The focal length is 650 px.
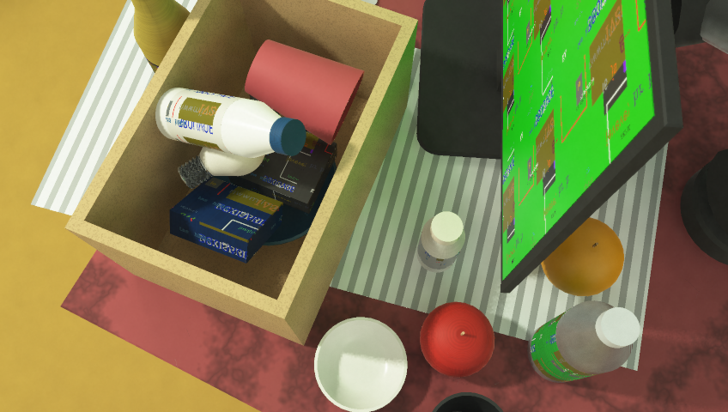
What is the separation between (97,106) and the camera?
30.04 inches

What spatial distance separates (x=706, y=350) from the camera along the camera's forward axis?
67.0 centimetres

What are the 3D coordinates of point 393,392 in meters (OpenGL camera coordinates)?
(0.029, -0.183, -0.633)

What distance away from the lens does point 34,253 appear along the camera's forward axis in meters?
1.387

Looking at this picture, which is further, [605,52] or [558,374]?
[558,374]

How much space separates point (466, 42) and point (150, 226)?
422 millimetres

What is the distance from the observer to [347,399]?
0.641 meters

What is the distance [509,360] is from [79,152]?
1.743 feet

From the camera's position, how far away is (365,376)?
658 millimetres

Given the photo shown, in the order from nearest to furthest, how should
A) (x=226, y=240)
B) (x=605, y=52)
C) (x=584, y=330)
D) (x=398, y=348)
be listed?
(x=605, y=52) < (x=584, y=330) < (x=226, y=240) < (x=398, y=348)

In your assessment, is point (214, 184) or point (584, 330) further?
point (214, 184)

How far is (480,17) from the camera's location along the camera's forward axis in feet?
2.595

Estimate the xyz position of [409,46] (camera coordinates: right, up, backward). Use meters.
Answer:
(0.044, 0.151, -0.614)

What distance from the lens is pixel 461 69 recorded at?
30.21 inches

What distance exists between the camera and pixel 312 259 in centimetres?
53.5

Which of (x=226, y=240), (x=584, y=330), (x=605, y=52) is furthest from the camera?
(x=226, y=240)

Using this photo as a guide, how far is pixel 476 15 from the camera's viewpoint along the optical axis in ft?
2.598

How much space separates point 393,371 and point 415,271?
4.28 inches

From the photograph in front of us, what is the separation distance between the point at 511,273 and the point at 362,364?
194mm

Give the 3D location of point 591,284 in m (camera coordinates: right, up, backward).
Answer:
(0.222, -0.077, -0.632)

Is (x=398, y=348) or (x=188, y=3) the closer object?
(x=398, y=348)

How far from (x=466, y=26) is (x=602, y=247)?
32.2 cm

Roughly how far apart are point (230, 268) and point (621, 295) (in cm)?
41.8
